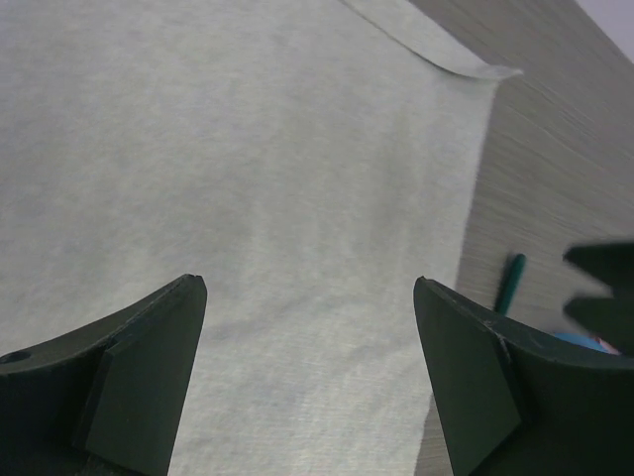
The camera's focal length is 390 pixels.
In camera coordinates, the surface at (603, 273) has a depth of 24.1 cm.
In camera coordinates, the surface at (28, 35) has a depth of 21.6 cm.
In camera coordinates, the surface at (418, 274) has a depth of 37.3 cm.
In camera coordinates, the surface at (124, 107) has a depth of 24.1 cm.
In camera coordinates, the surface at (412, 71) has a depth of 36.9 cm.
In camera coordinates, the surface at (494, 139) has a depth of 43.5 cm.
